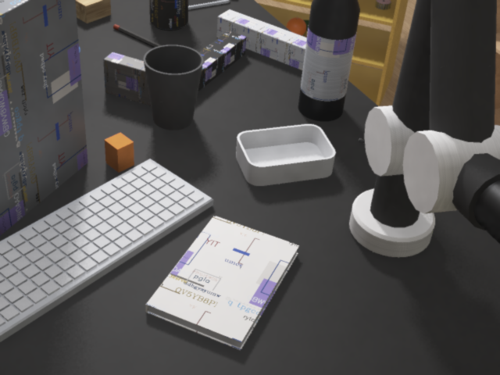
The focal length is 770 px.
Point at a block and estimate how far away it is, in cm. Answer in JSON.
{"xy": [119, 152], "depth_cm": 111.2}
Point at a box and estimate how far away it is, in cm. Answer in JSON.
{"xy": [126, 78], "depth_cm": 126.2}
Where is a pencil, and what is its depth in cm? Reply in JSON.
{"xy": [136, 36], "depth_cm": 144.2}
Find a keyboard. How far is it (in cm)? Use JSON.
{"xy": [90, 240], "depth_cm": 99.5}
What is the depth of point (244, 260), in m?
0.99
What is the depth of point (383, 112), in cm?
94.0
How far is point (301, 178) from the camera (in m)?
1.15
